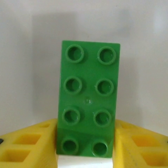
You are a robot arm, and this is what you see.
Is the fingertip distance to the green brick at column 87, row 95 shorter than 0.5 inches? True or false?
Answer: false
